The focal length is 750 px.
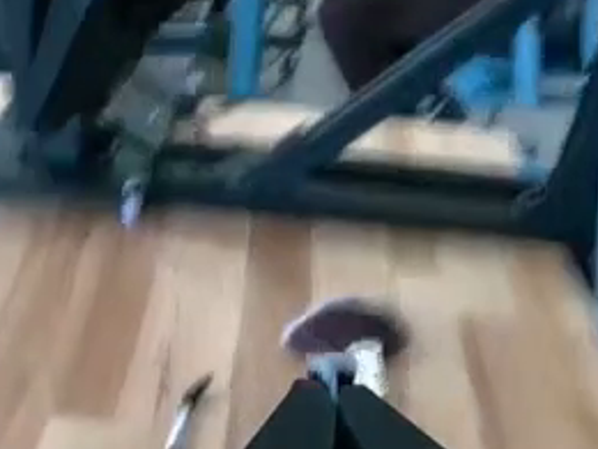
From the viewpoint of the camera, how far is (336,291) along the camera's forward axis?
1.556ft

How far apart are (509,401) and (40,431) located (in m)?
0.249

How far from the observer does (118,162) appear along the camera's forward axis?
52.4 centimetres

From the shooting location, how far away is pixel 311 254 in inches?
19.95

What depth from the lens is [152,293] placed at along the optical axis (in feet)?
1.482

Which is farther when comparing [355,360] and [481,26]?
[481,26]

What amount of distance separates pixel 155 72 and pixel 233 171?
11.7 cm

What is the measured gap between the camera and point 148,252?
0.487 metres

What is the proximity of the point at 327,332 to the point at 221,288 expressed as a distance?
0.249 feet

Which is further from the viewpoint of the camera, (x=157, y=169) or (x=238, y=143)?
(x=238, y=143)

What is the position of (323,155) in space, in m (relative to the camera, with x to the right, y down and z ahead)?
(0.016, -0.047, 0.528)

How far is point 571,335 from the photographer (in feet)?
1.529

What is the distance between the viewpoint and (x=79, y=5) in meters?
0.214

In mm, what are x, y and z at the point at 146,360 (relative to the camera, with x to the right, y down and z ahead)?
(-84, 75, 402)

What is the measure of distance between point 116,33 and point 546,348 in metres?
0.329

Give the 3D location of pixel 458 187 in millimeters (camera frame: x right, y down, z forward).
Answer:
(120, -27, 575)

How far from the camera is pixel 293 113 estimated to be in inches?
25.82

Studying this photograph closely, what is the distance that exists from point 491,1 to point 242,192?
20.3cm

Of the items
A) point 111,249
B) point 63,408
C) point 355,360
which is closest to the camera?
point 63,408

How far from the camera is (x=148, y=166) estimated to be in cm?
52.5

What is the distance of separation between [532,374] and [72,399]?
257 millimetres

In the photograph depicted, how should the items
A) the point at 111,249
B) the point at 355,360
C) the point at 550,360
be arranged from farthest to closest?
the point at 111,249 > the point at 550,360 > the point at 355,360

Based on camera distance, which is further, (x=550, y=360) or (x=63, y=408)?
(x=550, y=360)
